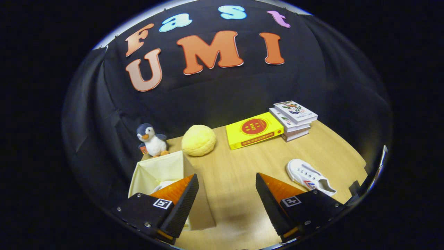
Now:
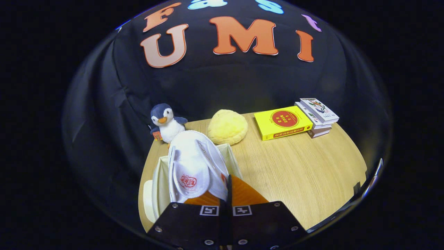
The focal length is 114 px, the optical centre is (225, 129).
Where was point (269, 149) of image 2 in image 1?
[237, 157]
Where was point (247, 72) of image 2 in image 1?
[216, 87]
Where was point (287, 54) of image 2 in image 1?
[254, 61]
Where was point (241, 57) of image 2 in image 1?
[210, 73]
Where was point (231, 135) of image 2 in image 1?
[198, 146]
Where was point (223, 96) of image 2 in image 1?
[199, 112]
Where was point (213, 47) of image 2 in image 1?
[183, 69]
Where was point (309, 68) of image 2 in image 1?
[281, 70]
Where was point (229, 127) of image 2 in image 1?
[196, 140]
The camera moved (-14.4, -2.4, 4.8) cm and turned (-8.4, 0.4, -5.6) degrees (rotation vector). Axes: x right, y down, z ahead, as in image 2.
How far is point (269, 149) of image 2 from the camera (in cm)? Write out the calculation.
Match in image 1: (237, 157)
Lens distortion: too large to triangulate
Depth ≈ 43.4 cm
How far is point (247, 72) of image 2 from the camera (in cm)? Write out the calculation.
Match in image 1: (216, 87)
Lens distortion: too large to triangulate
Depth ≈ 53.8 cm
